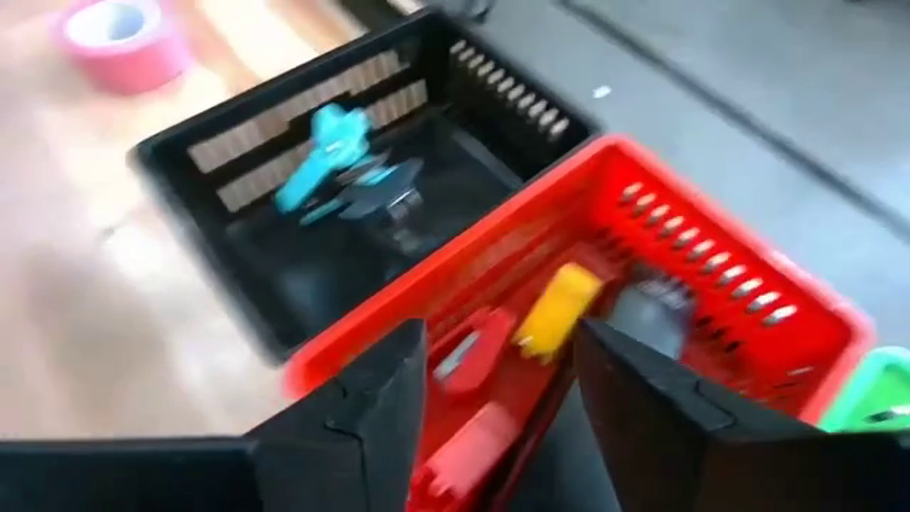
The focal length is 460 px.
The gripper should point straight at the red basket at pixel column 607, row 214. How far must it move in each in-plane direction? I need it in centimetres. A rough figure will do. Tell me briefly.
Go 5 cm to the right and 0 cm up.
how much further does the gripper need to advance to be level with the red basket
I need it in centimetres. A rough figure will do. Tell me briefly.
About 10 cm, forward only.
